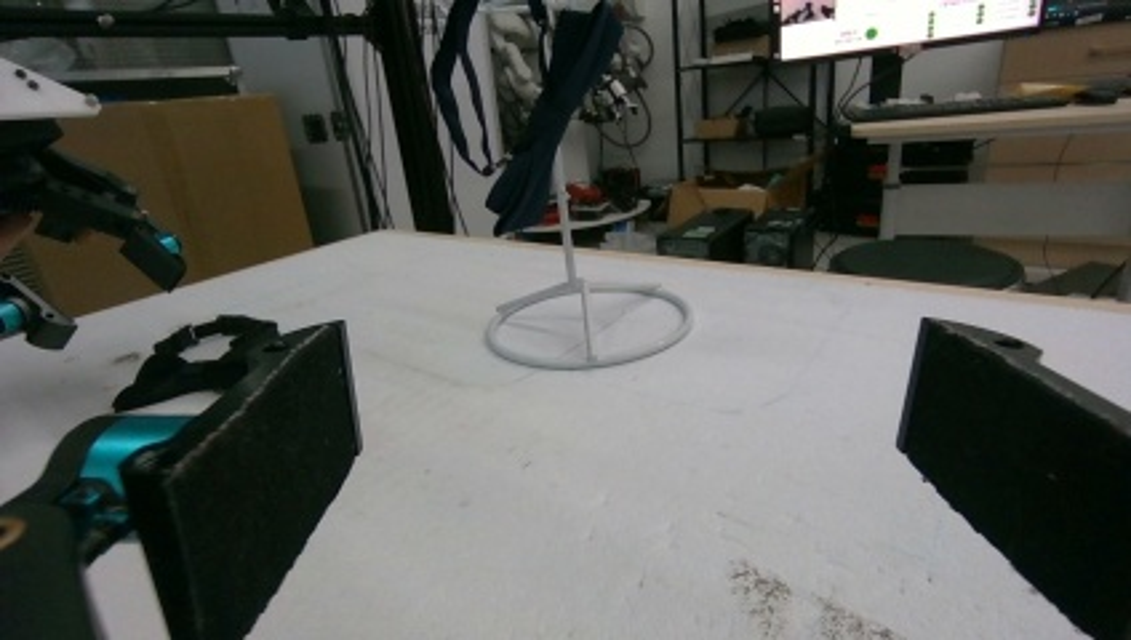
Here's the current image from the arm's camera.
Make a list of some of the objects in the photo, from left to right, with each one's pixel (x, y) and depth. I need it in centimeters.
black strap: [164, 374]; 35.5 cm
large cardboard box: [217, 174]; 184.2 cm
white desk: [745, 478]; 22.8 cm
large cardboard box: [756, 193]; 243.2 cm
black keyboard: [857, 113]; 142.7 cm
white desk: [918, 209]; 162.3 cm
black round stool: [926, 260]; 107.8 cm

